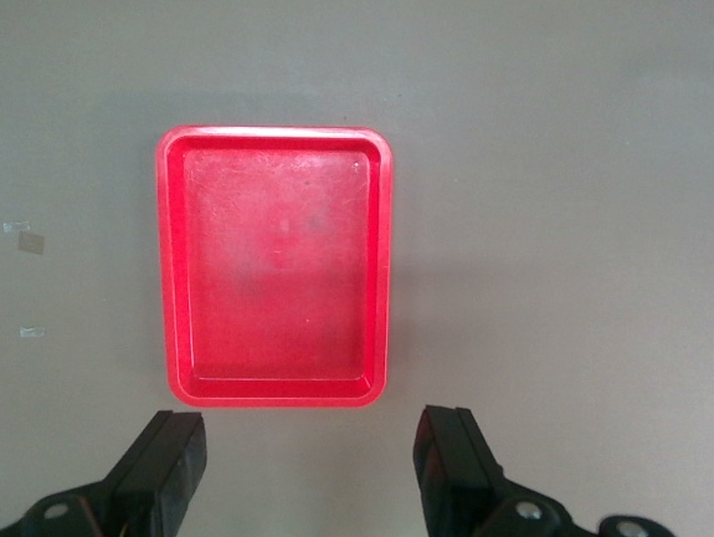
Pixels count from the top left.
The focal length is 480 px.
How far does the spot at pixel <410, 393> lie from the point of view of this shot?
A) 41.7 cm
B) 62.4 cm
B
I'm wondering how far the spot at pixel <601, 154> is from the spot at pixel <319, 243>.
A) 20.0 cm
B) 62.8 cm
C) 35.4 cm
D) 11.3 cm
C
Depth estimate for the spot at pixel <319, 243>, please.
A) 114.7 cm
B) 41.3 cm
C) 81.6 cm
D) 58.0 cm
D
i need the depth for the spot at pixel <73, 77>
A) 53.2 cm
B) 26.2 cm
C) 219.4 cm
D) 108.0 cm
A
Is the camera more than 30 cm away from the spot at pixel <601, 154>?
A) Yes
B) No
A
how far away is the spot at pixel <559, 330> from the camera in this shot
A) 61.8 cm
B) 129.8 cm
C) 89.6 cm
A
